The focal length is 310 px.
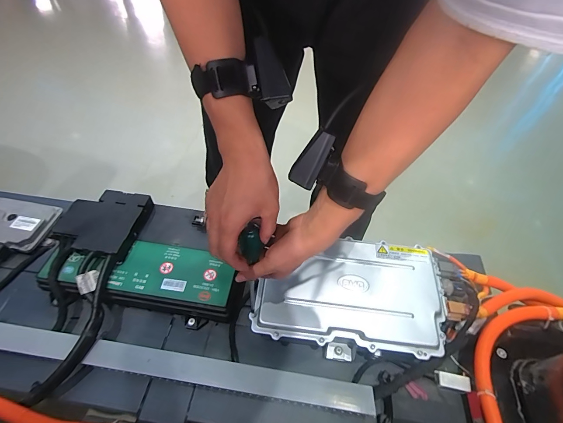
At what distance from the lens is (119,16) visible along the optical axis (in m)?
2.182

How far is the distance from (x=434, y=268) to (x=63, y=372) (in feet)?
2.137

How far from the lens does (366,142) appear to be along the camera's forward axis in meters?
0.303

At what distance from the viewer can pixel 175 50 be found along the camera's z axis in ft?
7.645

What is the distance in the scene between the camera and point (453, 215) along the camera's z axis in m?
1.332

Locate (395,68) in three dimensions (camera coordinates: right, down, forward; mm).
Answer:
(103, -129, 276)

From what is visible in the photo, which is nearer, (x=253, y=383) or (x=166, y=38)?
(x=253, y=383)

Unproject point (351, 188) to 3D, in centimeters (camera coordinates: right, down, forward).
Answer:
(7.4, -2.5, 32.6)

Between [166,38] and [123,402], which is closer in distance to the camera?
[123,402]

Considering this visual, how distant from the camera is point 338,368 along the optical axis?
533 millimetres

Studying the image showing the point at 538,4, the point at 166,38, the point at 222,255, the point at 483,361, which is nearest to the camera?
the point at 538,4

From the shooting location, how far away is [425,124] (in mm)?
272

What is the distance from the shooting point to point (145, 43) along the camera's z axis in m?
2.198

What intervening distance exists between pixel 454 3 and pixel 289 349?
0.524 meters

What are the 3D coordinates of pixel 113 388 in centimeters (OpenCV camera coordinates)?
(-27.7, 29.1, 50.5)

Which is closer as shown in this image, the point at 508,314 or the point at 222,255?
the point at 222,255

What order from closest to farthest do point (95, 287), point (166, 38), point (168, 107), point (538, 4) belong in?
1. point (538, 4)
2. point (95, 287)
3. point (168, 107)
4. point (166, 38)

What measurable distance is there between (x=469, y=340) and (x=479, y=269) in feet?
0.565

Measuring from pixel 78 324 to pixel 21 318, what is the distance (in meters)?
0.108

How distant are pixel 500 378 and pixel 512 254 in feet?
5.825

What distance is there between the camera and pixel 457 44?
236 millimetres

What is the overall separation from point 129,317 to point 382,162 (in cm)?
53.3

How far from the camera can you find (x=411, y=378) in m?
0.498
